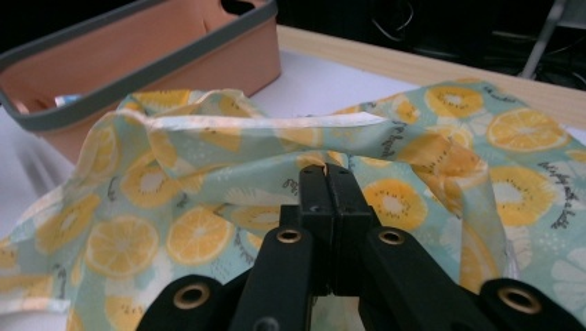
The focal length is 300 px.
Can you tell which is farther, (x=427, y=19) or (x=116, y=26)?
(x=427, y=19)

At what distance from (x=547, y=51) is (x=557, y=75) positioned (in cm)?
11.8

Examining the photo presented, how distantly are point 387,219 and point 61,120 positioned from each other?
0.826 ft

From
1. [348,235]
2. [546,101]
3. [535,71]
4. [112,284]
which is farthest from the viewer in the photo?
[535,71]

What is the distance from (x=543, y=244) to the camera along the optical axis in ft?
0.567

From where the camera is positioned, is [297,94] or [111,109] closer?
[111,109]

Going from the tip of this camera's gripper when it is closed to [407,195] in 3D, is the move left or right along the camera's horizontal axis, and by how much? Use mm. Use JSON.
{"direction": "right", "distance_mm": 75}

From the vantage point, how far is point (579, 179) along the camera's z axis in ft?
0.605

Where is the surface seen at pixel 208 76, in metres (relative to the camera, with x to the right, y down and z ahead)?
(-0.084, -0.089, 0.299)

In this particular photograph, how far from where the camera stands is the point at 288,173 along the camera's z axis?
13.1cm

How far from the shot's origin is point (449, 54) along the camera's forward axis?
55.02 inches

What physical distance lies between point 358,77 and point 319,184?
0.287 m

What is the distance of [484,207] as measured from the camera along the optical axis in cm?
10.5

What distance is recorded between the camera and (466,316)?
0.157 ft

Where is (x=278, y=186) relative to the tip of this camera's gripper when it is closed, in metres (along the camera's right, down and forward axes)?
(-0.015, 0.003, 0.024)

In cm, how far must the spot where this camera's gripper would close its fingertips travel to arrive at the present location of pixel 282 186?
2.8

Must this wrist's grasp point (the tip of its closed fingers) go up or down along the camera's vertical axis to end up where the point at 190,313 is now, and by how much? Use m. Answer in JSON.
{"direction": "down", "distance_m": 0.019}

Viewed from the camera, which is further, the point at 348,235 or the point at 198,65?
the point at 198,65

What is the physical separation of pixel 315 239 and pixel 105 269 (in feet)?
0.597

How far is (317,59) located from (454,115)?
19.6 cm

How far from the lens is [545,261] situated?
0.550 ft

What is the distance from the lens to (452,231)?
192 millimetres

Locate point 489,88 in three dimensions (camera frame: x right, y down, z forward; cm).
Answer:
(17.7, -6.9, 26.8)

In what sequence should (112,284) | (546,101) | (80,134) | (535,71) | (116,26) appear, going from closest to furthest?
(112,284) < (80,134) < (546,101) < (116,26) < (535,71)

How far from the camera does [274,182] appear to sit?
13.6 cm

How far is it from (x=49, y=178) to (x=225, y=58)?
22.0 centimetres

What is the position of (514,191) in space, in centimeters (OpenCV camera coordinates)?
(14.7, 1.7, 19.7)
